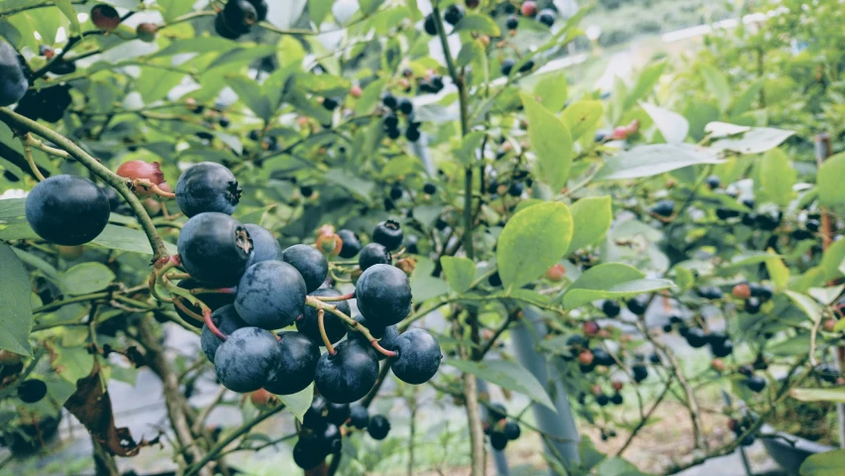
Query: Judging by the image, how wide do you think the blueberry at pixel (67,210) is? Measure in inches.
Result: ~0.6 inches.
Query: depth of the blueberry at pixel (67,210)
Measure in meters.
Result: ~0.124 meters.
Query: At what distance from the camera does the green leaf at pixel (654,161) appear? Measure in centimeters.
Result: ~21.9 centimeters.
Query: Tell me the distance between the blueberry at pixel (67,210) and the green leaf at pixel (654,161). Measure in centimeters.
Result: ~17.3 centimeters.
